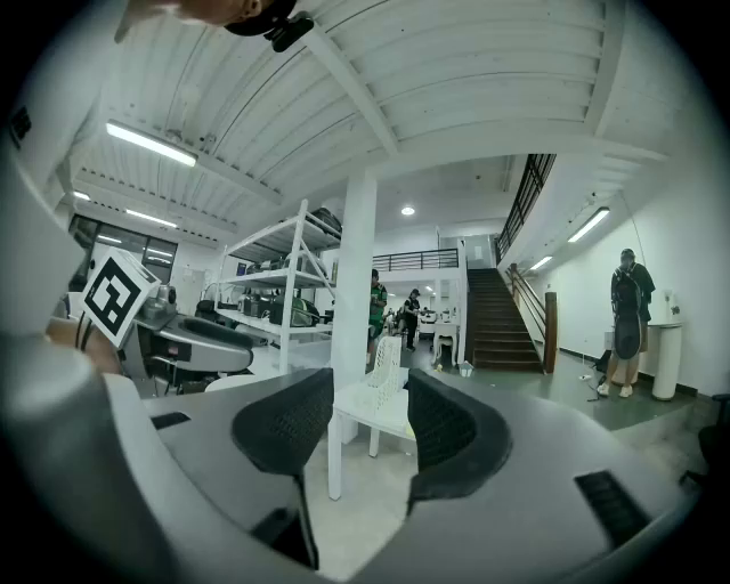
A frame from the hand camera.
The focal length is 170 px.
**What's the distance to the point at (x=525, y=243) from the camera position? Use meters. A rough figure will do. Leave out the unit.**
2.91

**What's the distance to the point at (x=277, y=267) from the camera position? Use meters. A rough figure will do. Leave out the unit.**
1.61

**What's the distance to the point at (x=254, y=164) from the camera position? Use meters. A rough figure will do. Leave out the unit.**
1.74

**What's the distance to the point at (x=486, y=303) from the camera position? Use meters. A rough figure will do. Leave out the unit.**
3.88

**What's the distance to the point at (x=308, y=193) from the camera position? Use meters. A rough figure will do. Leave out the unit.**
2.04

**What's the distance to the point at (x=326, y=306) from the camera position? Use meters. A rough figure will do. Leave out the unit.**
6.65

